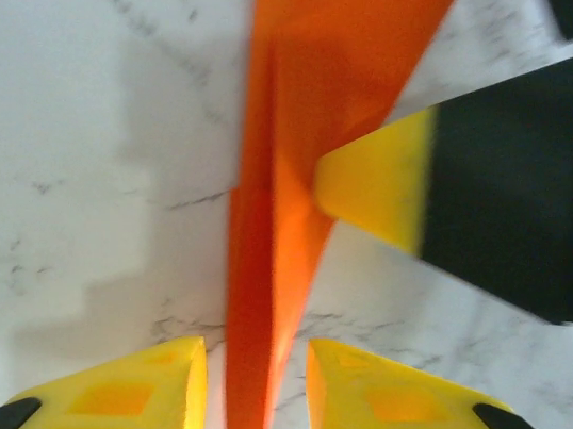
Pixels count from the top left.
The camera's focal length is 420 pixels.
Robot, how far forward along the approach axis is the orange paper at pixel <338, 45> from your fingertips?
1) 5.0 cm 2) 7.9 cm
2
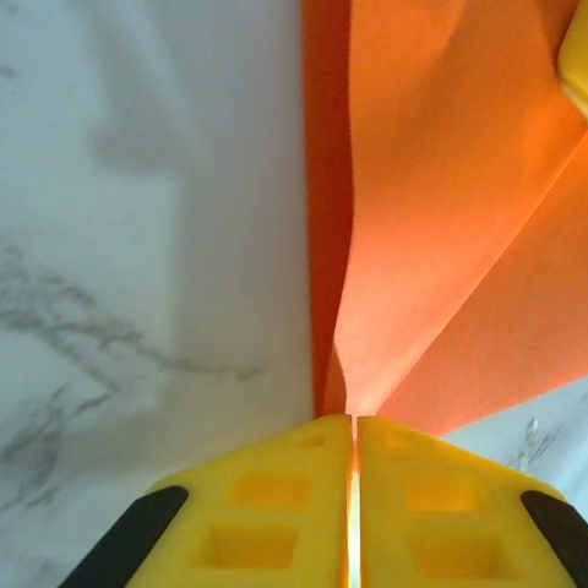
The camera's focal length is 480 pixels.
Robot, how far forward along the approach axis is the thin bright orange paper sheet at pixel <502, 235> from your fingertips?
2.2 cm
